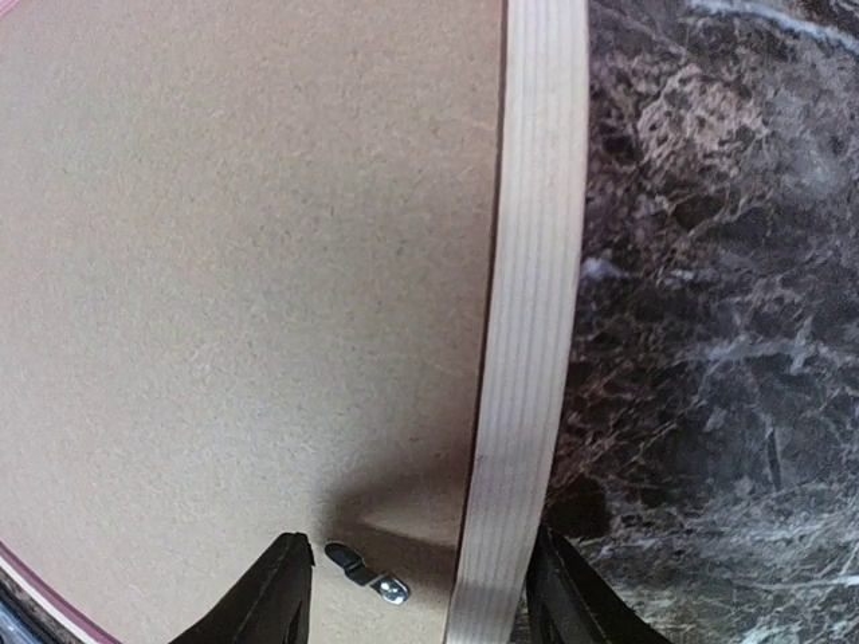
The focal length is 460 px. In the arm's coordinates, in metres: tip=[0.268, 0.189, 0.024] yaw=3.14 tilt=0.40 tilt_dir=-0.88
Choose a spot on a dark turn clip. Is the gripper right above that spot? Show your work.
Dark turn clip: at (365, 573)
Spot straight below the gripper: (430, 533)
Gap right in the picture ≈ -0.017 m
Gap up in the picture ≈ -0.016 m
Picture right, in the arm's axes = (cos(yaw), sin(yaw)) = (cos(3.14), sin(3.14)) = (-1.000, 0.002)
Picture up, in the arm's axes = (-sin(yaw), cos(yaw)) = (-0.002, -1.000)
Move = gap right × picture right + gap up × picture up = -0.017 × (-1.000, 0.002) + (-0.016) × (-0.002, -1.000) = (0.017, 0.016) m
New position = tip + move = (0.268, 0.189) + (0.017, 0.016) = (0.285, 0.205) m
Length of the move = √(0.017² + 0.016²) = 0.023 m
Lined up (within 0.02 m)? 0.023 ≥ 0.02, so no
